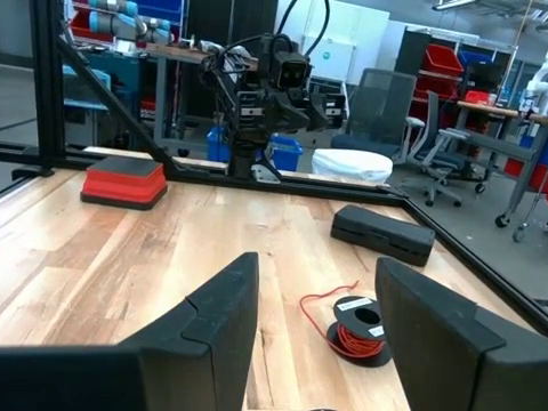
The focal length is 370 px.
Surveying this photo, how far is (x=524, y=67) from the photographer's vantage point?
432.2 centimetres

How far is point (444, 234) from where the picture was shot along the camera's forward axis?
65.5cm

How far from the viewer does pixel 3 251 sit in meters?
0.433

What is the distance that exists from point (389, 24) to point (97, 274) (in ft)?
16.348

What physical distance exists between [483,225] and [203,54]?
265.5 cm

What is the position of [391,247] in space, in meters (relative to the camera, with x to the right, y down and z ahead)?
(0.183, 0.065, 0.570)

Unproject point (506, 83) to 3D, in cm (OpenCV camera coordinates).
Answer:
(278.9, -145.9, 432.2)

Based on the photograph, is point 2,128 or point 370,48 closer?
point 2,128

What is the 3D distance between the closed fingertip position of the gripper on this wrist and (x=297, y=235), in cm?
49.0

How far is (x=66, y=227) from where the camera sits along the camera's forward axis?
50.8 centimetres

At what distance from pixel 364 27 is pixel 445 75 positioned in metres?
1.146

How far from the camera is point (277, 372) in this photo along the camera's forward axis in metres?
0.323

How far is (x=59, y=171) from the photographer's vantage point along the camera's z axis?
69.9 cm

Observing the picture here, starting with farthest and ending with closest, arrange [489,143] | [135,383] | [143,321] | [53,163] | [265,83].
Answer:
1. [489,143]
2. [53,163]
3. [265,83]
4. [143,321]
5. [135,383]

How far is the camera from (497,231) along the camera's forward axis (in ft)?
9.950

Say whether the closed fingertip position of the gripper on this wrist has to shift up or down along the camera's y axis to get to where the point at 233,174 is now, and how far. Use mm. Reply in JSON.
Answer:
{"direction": "up", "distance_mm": 84}

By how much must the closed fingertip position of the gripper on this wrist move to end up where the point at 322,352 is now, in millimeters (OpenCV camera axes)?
(33, 123, 247)

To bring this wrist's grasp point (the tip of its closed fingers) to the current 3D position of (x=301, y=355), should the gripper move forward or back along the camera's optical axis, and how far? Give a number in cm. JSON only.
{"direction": "forward", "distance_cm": 23.8}

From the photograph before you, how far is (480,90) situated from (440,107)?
0.829 meters

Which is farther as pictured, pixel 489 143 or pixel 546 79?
pixel 489 143

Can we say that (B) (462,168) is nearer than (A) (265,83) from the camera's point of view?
No

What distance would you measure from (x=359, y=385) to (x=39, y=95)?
698 mm

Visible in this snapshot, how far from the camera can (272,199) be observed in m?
0.741

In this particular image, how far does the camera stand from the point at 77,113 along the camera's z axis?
2.471 metres

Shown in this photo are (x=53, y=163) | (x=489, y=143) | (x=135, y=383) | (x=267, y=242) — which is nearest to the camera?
(x=135, y=383)

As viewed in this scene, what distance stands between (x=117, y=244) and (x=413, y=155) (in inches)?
136.94

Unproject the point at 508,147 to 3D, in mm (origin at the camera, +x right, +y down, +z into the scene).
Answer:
(2056, -505, 3156)
